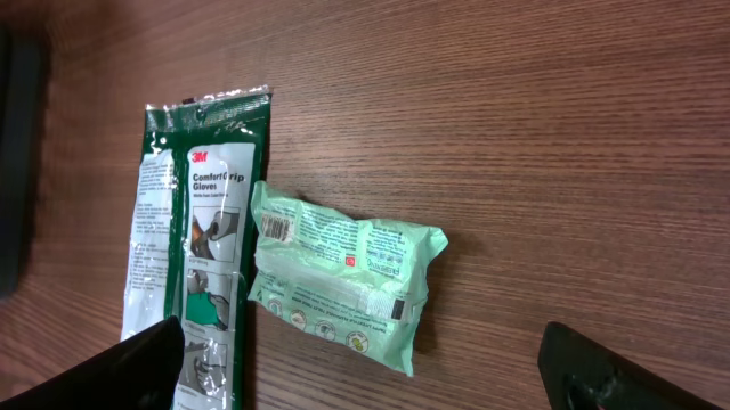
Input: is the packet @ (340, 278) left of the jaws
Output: yes
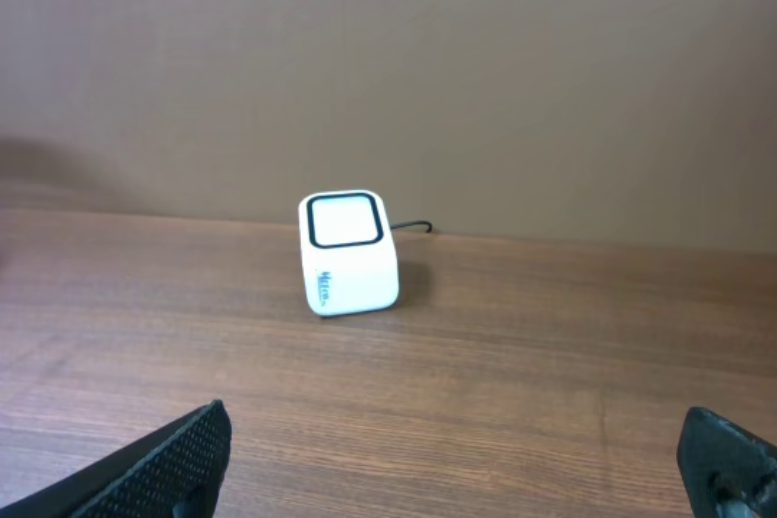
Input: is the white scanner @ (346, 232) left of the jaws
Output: yes
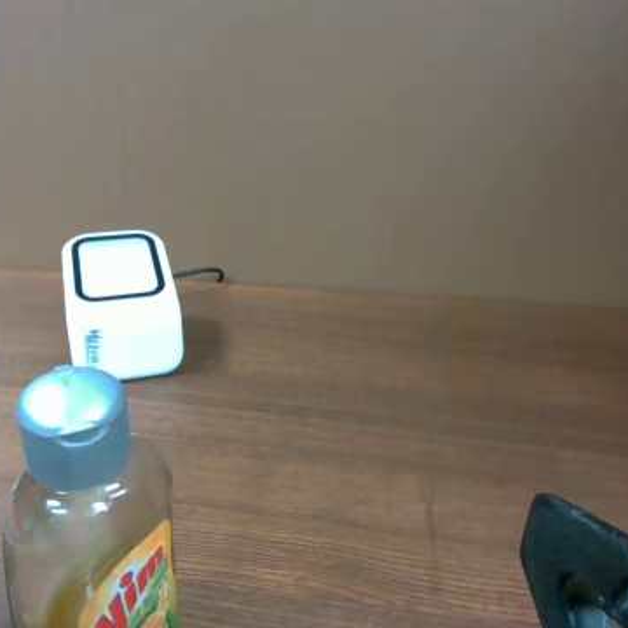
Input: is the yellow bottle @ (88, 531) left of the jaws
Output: yes
